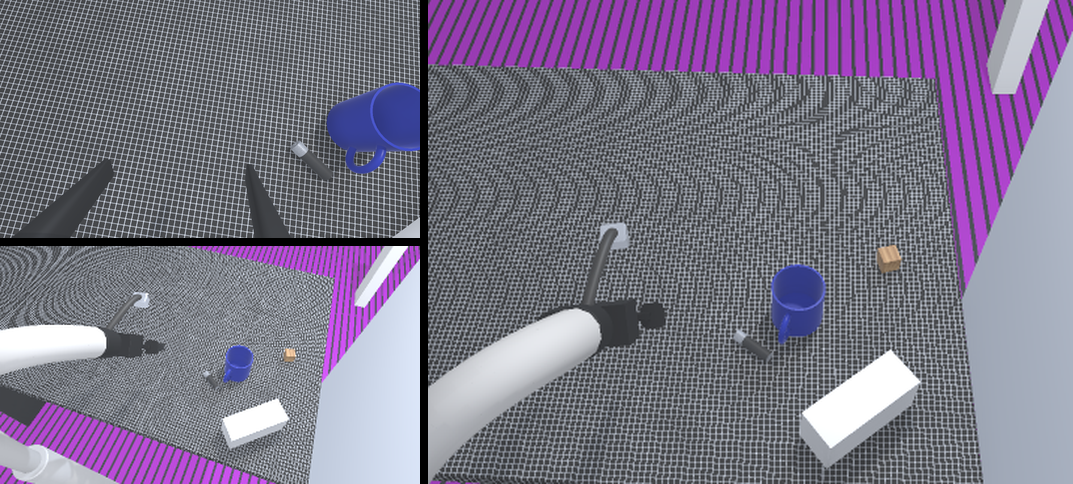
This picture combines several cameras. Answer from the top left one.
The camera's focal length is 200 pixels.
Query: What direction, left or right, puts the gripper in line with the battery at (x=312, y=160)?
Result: right
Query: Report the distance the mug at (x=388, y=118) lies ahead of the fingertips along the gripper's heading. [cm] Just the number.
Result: 16.6
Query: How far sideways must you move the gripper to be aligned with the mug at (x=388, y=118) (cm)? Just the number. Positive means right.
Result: +28.0
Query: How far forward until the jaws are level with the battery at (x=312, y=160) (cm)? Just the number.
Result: 12.7
